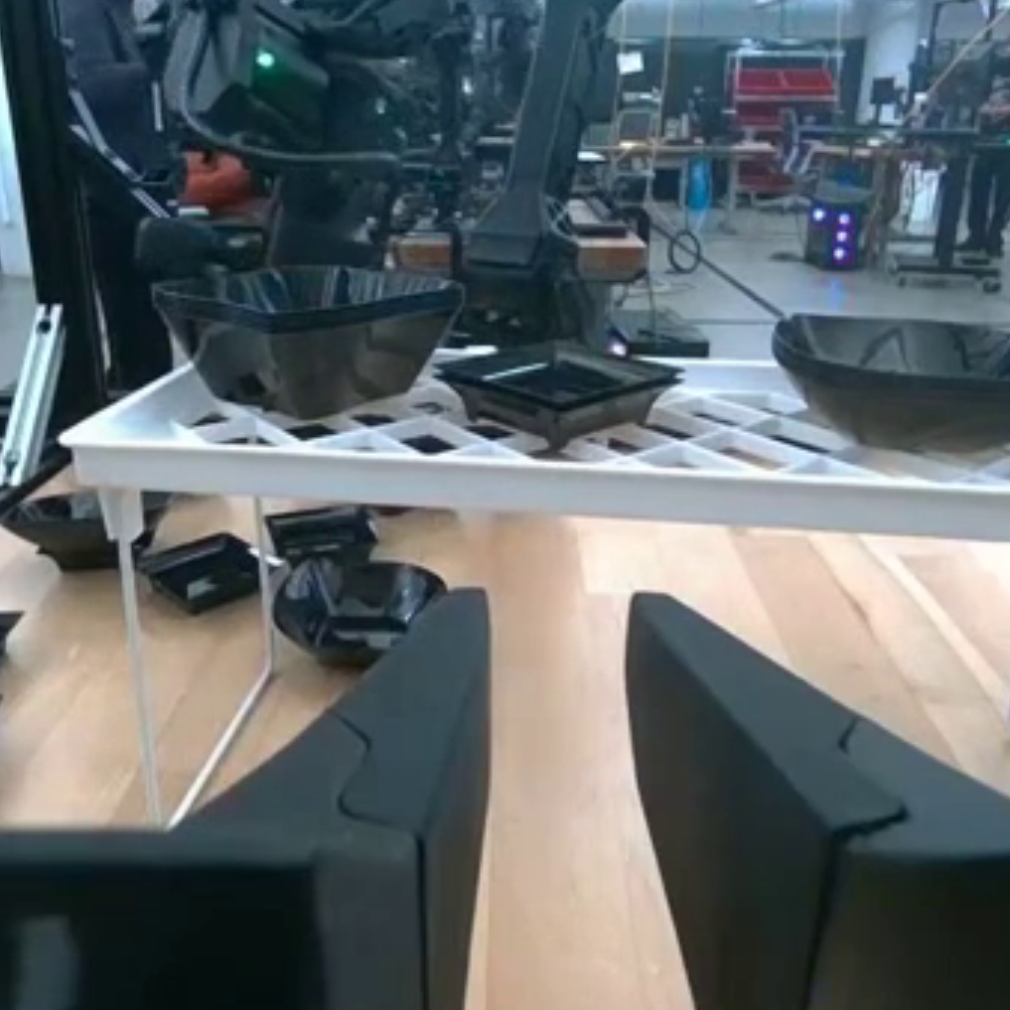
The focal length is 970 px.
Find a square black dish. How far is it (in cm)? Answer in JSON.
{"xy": [555, 388], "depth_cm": 31.5}
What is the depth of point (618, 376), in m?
0.325
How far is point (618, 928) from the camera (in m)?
0.307
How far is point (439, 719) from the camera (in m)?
0.074
